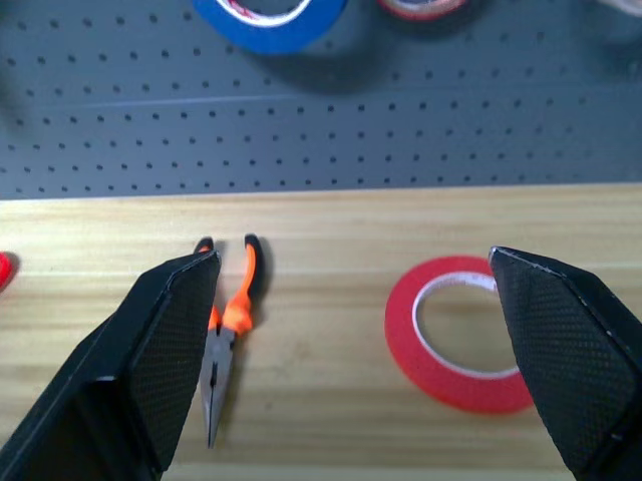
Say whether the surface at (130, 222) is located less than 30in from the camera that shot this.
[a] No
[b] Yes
b
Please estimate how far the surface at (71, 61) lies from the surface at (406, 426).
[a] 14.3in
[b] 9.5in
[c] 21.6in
a
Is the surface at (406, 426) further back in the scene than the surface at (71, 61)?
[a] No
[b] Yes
a
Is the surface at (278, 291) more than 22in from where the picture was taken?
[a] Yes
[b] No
b
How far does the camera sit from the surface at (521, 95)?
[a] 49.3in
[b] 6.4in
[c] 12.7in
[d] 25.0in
c
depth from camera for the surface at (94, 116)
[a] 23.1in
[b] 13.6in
b
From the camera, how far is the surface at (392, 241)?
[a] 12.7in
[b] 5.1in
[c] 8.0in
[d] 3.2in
a
